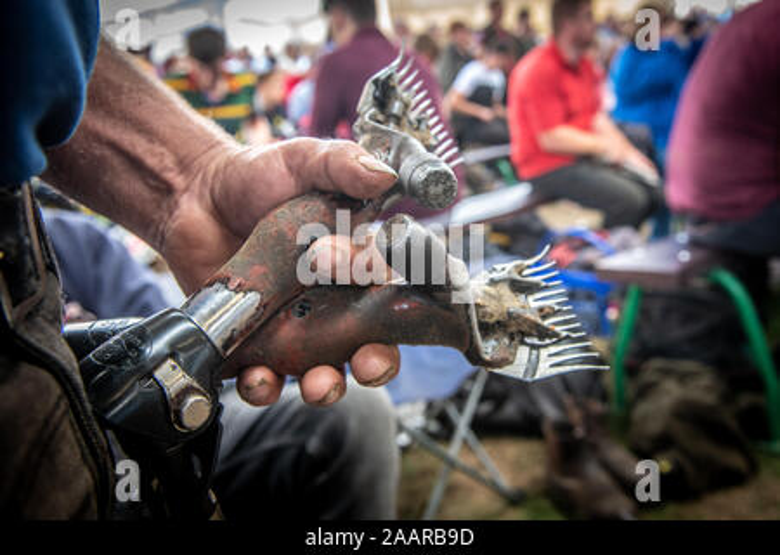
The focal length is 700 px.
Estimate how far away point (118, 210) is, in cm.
51.1
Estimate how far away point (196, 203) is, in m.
0.514
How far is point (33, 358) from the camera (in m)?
0.328
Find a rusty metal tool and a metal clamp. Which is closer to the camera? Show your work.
Rusty metal tool: pixel (295, 316), depth ≈ 44.3 cm
Metal clamp: pixel (182, 398), depth ≈ 36.7 cm
Compare the depths: 36.7 < 44.3
Closer: metal clamp
